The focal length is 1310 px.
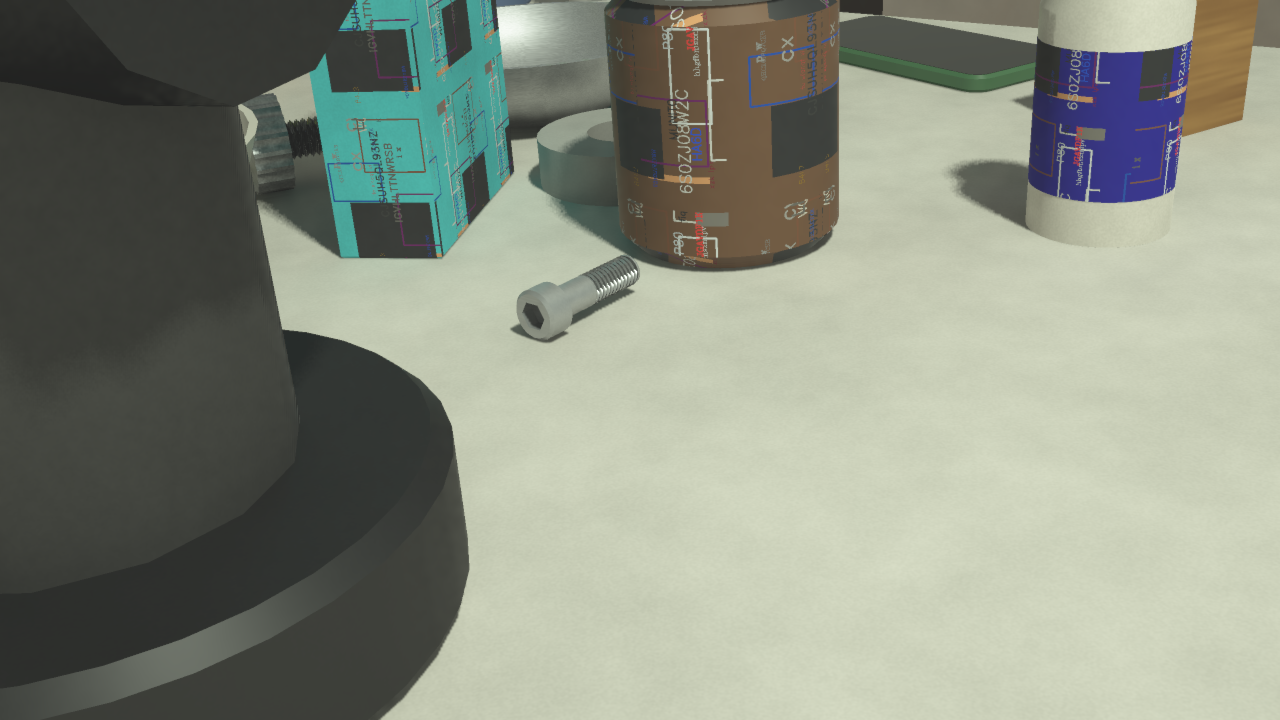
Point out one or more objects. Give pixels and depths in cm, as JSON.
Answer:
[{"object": "phone", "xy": [936, 54], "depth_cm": 63.6}]

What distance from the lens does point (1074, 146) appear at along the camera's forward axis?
41.1cm

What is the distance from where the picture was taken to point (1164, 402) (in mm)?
325

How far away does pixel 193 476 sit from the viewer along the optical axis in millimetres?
227

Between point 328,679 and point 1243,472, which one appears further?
point 1243,472

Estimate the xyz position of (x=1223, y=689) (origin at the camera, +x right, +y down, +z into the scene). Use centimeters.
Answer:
(10.2, 5.8, 23.0)

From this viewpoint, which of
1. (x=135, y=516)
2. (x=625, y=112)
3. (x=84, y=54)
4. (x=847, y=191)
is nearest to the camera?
(x=84, y=54)

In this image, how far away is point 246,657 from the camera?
0.683 ft

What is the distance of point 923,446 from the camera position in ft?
1.03

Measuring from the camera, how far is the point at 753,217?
1.349 feet

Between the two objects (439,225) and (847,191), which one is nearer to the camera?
(439,225)

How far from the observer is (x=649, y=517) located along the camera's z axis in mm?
293

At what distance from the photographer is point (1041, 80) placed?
416 mm

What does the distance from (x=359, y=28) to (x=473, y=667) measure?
0.24 m

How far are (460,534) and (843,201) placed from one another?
0.26 metres

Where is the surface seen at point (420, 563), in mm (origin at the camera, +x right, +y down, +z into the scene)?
(-40, 37, 239)

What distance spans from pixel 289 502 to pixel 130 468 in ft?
0.10
